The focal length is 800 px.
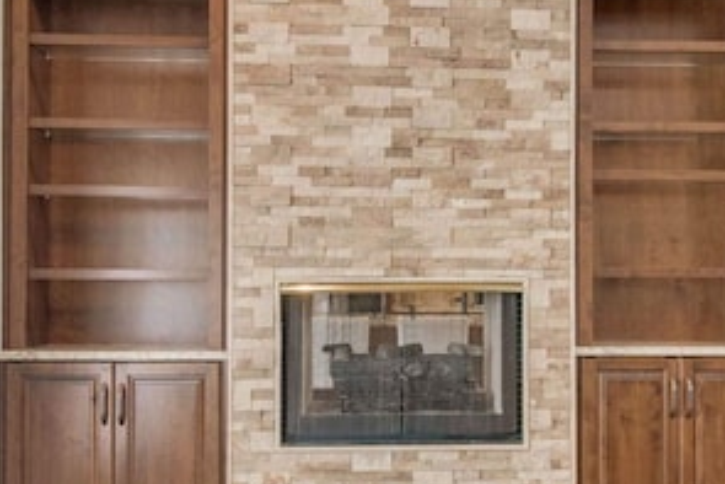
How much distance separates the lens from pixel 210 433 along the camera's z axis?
3.12 m

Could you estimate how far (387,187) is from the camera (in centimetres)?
312

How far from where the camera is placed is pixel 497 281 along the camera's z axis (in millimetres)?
3076

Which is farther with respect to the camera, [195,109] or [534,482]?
[195,109]

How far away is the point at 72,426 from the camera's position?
3138 millimetres

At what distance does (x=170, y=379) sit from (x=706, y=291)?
92.9 inches

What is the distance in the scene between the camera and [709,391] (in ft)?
10.2

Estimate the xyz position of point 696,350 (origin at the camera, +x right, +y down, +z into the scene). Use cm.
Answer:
(136, 44, 311)

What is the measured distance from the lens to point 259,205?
3129 millimetres

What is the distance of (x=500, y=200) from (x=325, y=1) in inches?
40.4

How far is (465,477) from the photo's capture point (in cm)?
304

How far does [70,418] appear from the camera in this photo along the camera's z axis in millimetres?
3140

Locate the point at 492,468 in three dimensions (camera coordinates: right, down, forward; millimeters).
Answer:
(513, 888, 3033)

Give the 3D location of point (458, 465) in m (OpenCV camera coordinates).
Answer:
(0.38, 0.88, 3.04)

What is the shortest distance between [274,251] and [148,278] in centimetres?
58

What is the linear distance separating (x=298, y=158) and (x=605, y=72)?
59.0 inches

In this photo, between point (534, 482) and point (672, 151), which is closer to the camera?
point (534, 482)

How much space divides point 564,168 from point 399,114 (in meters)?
0.68

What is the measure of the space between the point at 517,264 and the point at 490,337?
12.4 inches

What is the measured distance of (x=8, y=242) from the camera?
10.7 ft
